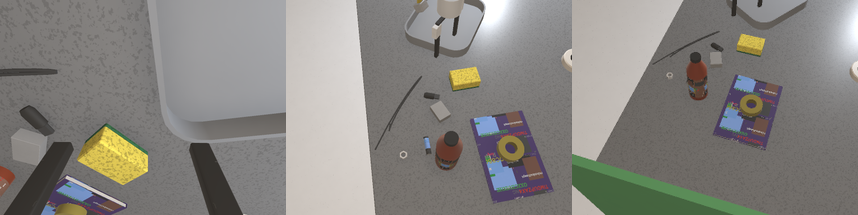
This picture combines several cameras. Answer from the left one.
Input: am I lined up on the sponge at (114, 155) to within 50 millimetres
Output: nope
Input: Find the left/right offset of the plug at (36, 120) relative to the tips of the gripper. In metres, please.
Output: 0.130 metres to the left
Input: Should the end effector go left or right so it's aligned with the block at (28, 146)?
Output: left
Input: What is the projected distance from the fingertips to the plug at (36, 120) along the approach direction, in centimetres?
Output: 7.1 centimetres
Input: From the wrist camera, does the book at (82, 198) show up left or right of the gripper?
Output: left
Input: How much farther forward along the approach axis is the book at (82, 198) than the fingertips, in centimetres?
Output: 7.5 centimetres
